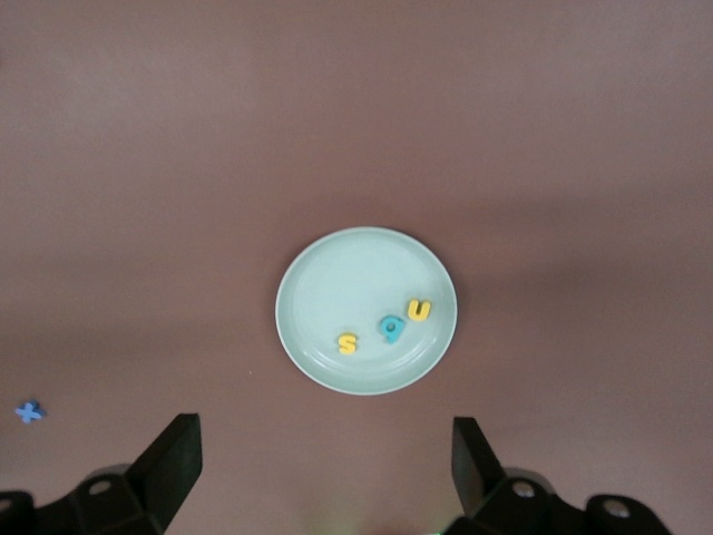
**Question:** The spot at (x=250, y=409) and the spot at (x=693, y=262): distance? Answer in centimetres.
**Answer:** 55 cm

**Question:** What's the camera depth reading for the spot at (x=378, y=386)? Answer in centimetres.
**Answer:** 50 cm

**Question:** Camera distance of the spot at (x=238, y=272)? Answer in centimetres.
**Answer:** 48 cm

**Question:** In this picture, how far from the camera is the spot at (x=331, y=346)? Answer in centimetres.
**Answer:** 50 cm

